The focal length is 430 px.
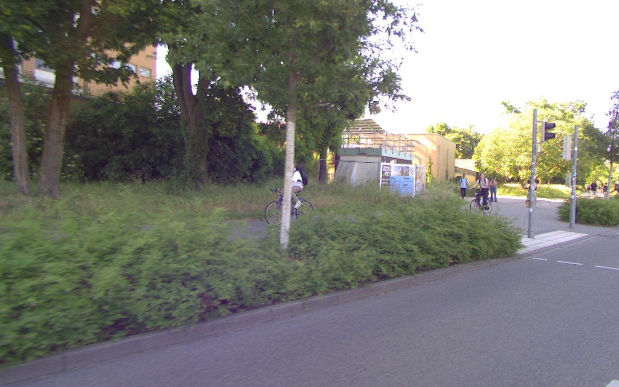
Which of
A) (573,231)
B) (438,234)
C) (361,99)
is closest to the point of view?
(361,99)

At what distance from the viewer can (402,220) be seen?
7017 millimetres

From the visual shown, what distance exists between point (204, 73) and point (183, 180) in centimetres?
1195

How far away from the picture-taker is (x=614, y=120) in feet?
59.8

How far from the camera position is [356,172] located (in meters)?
23.1

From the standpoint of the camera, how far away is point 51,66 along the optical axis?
34.2 ft

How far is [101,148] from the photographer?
71.2 feet

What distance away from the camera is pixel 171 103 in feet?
71.3

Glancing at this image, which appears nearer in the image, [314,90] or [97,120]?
[314,90]

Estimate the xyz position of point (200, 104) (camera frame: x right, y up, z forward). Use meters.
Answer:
(-3.11, 2.44, 12.36)

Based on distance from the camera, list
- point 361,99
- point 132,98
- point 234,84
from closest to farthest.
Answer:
point 234,84, point 361,99, point 132,98

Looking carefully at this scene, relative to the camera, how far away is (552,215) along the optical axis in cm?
1793

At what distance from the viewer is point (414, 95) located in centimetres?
629

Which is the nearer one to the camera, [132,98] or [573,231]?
[573,231]

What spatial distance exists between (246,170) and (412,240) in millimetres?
18566

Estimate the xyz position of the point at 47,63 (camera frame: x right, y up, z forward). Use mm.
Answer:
(-5795, 2766, 9726)

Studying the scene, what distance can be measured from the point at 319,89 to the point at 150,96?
1850cm

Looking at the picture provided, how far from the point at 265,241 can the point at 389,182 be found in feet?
41.2

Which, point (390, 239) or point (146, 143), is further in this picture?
point (146, 143)

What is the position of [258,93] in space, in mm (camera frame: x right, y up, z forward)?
(-658, 1254, 5630)

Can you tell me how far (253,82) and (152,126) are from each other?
1638 cm

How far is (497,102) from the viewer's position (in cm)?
5411

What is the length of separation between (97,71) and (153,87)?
12.1 metres
